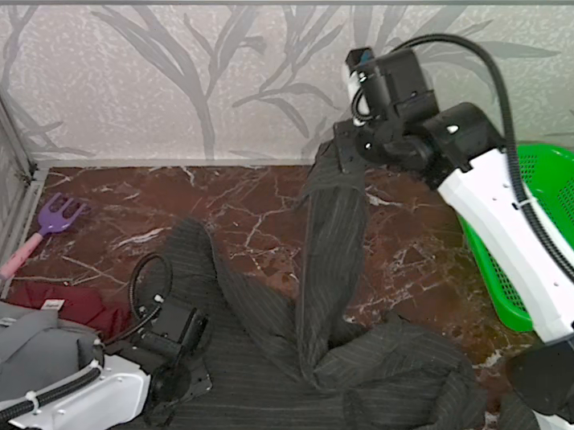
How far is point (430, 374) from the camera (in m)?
0.906
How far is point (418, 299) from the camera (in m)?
1.047
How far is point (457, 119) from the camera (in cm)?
58.2
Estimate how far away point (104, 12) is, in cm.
102.4
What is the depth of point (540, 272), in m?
0.535
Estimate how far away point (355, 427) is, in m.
0.872
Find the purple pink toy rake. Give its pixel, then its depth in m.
(53, 217), 1.147 m
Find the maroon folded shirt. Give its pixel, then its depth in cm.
(84, 305), 101.8 cm
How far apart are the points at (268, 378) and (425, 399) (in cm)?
24.3
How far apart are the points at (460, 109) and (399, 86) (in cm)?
6.7
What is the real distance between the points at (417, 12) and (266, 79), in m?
0.300
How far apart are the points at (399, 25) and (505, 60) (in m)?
0.224
